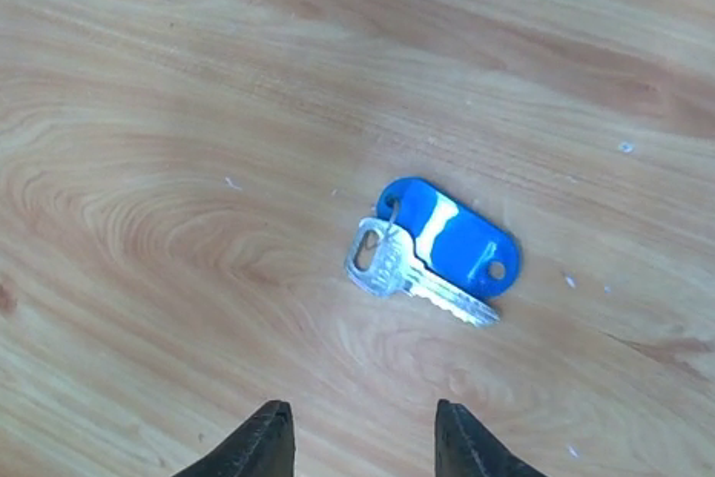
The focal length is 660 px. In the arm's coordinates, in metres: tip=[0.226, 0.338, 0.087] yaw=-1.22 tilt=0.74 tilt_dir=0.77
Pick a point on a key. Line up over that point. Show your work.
Key: at (404, 275)
Going straight down, the gripper lands at: (428, 348)
Error right in the image ≈ -0.007 m
Error up in the image ≈ 0.024 m
Image right, in the arm's axes = (cos(yaw), sin(yaw)) = (cos(-1.22), sin(-1.22)) = (0.344, -0.939)
Image up, in the arm's axes = (-sin(yaw), cos(yaw)) = (0.939, 0.344)
Move = error right * image right + error up * image up = -0.007 * (0.344, -0.939) + 0.024 * (0.939, 0.344) = (0.020, 0.015) m
Target = tip + move = (0.226, 0.338) + (0.020, 0.015) = (0.246, 0.353) m
Length of the move = sqrt(0.020^2 + 0.015^2) = 0.025 m
Lined up before moving (within 0.02 m)? 0.025 >= 0.02, so no
